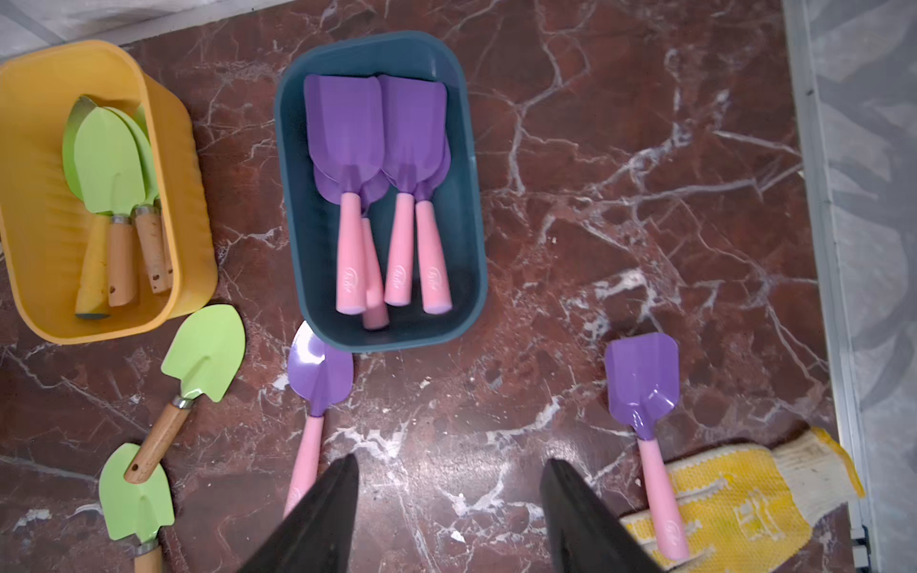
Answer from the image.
Q: In gripper-forward terms, how far away is the blue box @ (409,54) from the tips? Give it in mm.
A: 277
Q: Is 590 mm more than the distance from the fingertips to the glove?
A: Yes.
Q: How far up or down in the gripper frame must the TCP shift to be aligned with the blue box? Give it in mm. Use signs: + is down.
A: -133
Q: With 110 mm more along my pointing direction, would I still be short of the purple shovel @ (641,359)?
A: Yes.
Q: In which lateral direction, left or right, does the purple shovel @ (641,359) sit relative to the gripper?
A: right
